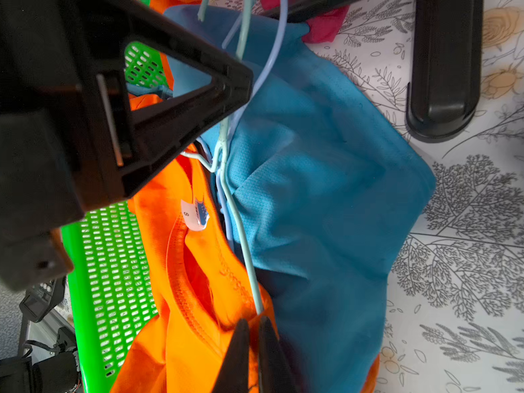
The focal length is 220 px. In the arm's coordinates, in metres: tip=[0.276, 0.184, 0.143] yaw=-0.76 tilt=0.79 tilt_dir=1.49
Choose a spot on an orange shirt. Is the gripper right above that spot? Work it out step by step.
Orange shirt: at (190, 347)
Where the gripper would land: (272, 316)
Gap right in the picture ≈ -0.074 m
Gap up in the picture ≈ -0.038 m
Picture right, in the arm's axes = (cos(yaw), sin(yaw)) = (cos(-0.76), sin(-0.76)) = (0.725, -0.689)
Picture up, in the arm's axes = (-sin(yaw), cos(yaw)) = (0.689, 0.725)
Move = gap right × picture right + gap up × picture up = -0.074 × (0.725, -0.689) + (-0.038) × (0.689, 0.725) = (-0.080, 0.023) m
Target = tip + move = (0.276, 0.184) + (-0.080, 0.023) = (0.196, 0.207) m
Distance to move = √((-0.080)² + 0.023²) = 0.083 m
Lined up (within 0.02 m)? 0.083 ≥ 0.02, so no
